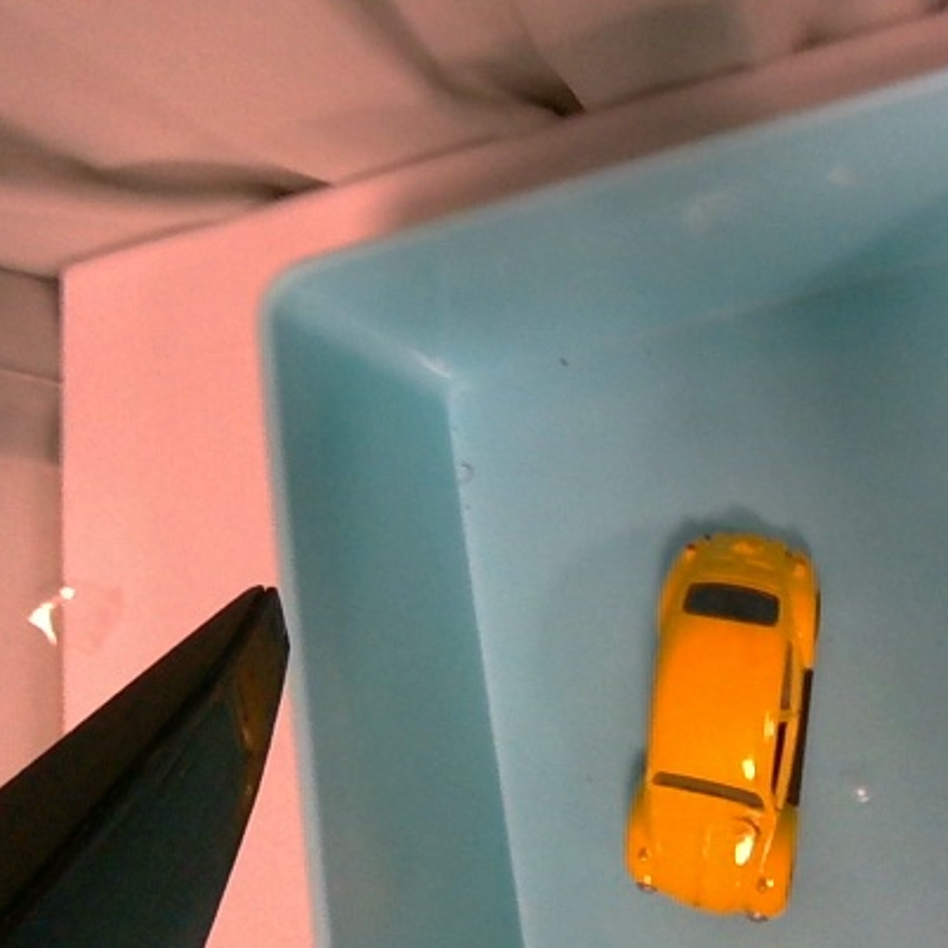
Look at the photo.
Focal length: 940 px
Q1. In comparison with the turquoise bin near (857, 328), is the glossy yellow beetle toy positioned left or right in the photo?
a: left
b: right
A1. a

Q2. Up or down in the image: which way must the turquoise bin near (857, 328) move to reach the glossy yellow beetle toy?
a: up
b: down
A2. b

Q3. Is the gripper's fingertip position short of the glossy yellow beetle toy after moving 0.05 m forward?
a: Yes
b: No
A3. a

